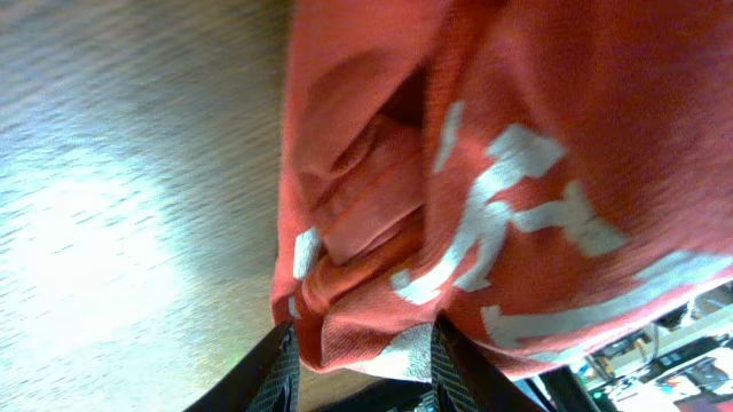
Q1. Report the depth value at the spot at (x=549, y=33).
A1. 6.5 cm

Q2. When you look at this picture and think about how far things are from the camera, which would you say is nearer, the spot at (x=614, y=136) or the spot at (x=155, y=193)?
A2. the spot at (x=614, y=136)

Q3. With the spot at (x=20, y=115) as zero, what's the depth of the spot at (x=322, y=203)?
A3. 2.8 cm

Q4. How far is the spot at (x=223, y=107) from me, looking through this camera?
A4. 7.9 cm

Q5. What is the true 3D distance from the spot at (x=614, y=136) to the spot at (x=223, y=107)?
A5. 7.7 cm

Q6. depth of the spot at (x=538, y=232)
A6. 8.1 cm

